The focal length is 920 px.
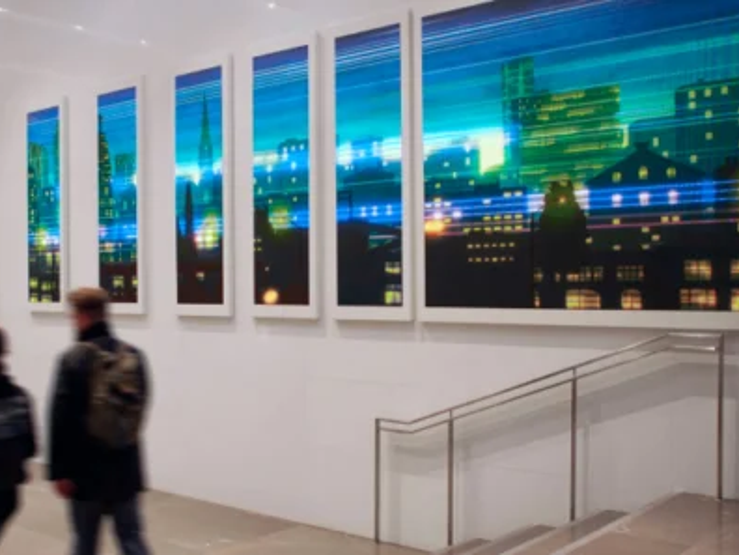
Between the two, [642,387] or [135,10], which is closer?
[642,387]

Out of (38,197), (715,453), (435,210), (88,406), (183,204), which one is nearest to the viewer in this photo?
(88,406)

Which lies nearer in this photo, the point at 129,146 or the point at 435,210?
the point at 435,210

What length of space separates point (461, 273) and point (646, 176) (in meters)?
1.35

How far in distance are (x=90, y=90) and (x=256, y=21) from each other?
7.23 ft

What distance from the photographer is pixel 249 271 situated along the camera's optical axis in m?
7.34

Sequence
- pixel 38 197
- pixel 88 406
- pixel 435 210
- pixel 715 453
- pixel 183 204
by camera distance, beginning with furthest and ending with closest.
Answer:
pixel 38 197
pixel 183 204
pixel 435 210
pixel 715 453
pixel 88 406

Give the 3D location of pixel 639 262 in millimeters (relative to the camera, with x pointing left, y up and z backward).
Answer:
(-1546, 86, -5414)

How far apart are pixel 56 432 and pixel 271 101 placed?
381 centimetres

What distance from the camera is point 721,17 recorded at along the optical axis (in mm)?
5184

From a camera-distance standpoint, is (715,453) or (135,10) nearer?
(715,453)

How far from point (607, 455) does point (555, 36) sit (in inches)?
101

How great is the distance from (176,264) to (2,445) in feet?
14.2

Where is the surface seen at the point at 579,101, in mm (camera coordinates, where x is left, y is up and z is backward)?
(-1263, 1061, -5655)

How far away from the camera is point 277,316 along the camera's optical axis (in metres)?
7.12

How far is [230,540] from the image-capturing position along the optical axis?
6560 mm

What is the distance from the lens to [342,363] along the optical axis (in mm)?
6824

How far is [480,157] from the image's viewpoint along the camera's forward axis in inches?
237

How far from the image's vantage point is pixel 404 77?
21.0ft

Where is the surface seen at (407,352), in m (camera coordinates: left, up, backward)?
(-0.26, -0.52, -6.46)

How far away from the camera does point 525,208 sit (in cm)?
584

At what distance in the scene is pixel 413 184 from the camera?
6.39 m

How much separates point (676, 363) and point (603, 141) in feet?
4.45
